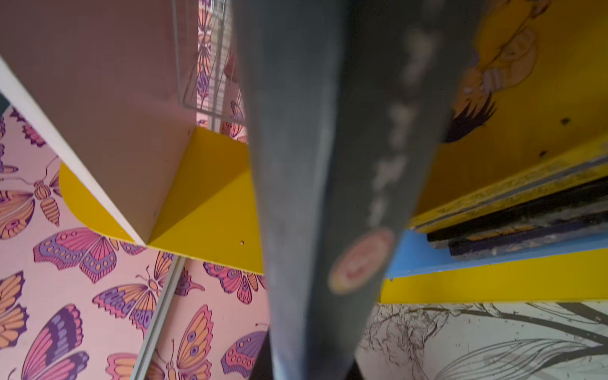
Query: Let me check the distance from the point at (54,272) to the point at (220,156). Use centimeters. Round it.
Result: ~55 centimeters
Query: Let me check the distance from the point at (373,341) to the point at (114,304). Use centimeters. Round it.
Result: ~62 centimeters
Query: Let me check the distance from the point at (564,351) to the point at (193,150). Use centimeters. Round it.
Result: ~50 centimeters
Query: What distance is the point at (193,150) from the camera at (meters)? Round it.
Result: ~0.43 meters
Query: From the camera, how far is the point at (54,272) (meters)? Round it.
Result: ~0.63 meters
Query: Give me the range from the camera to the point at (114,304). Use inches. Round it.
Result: ~26 inches
